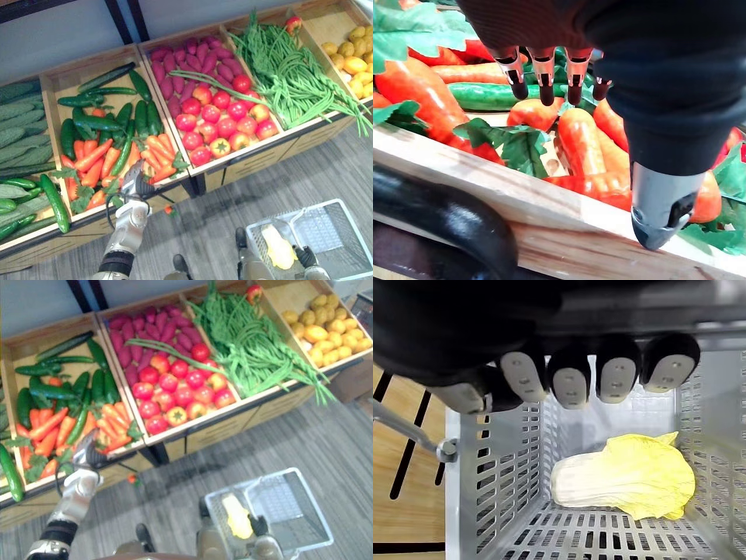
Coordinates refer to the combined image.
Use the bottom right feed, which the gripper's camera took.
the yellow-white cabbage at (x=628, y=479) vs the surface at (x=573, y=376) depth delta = 25 centimeters
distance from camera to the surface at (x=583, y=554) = 24 centimeters
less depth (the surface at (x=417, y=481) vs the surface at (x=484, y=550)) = The surface at (x=484, y=550)
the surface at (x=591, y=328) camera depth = 8 centimeters
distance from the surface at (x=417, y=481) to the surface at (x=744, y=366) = 50 centimeters
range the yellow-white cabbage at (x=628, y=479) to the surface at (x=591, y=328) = 29 centimeters
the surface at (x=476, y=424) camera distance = 22 centimeters
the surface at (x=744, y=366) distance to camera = 21 centimeters
